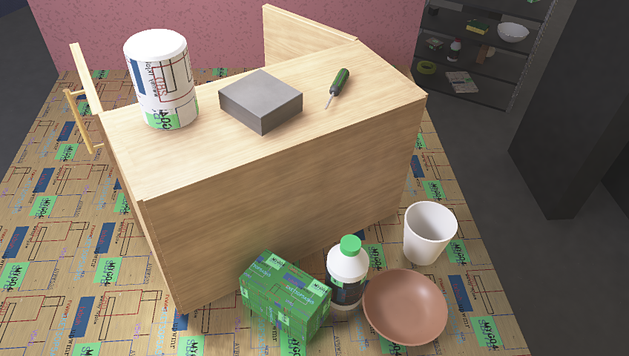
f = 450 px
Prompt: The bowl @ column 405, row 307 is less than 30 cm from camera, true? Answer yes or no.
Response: no

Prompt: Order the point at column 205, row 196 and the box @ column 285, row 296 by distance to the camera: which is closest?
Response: point at column 205, row 196

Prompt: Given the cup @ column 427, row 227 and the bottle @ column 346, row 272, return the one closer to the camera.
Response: bottle

